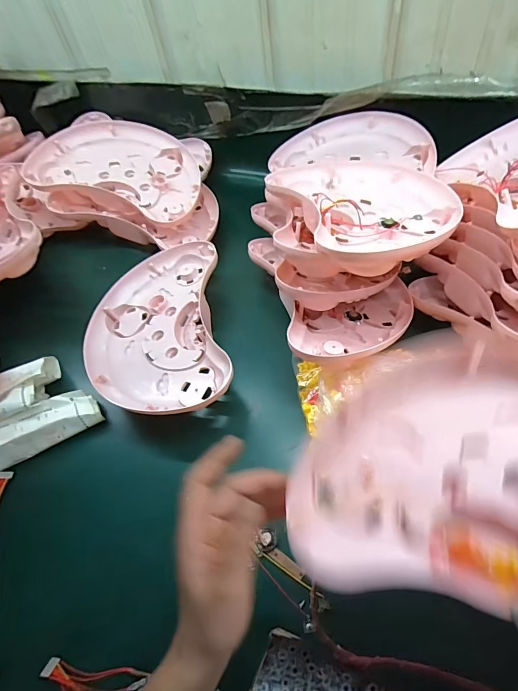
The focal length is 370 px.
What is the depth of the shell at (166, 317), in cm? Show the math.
Edge pixels: (164, 249), (164, 415)
Real span ≈ 26.6 cm
Span in pixels = 415 - 249 = 166 px
Depth = focal length · real span / span in pixels = 370 · 26.6 / 166 = 59.3 cm
